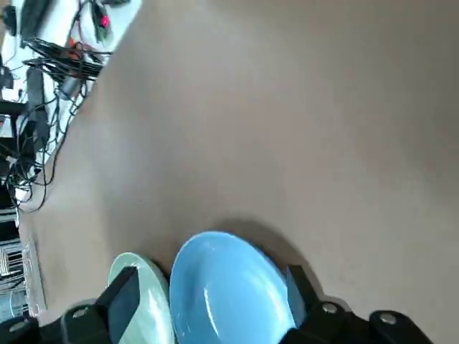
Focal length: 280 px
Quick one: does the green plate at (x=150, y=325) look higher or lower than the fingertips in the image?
The green plate at (x=150, y=325) is lower in the image.
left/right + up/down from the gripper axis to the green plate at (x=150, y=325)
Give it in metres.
You'd move 0.109 m to the left and 0.197 m down.
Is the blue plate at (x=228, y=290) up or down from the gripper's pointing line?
In the gripper's frame, the vertical direction toward the blue plate at (x=228, y=290) is down.
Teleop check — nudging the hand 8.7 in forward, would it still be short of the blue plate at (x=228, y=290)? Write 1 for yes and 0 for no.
0
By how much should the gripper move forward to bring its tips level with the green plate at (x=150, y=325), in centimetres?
I'd say 22.6 cm.
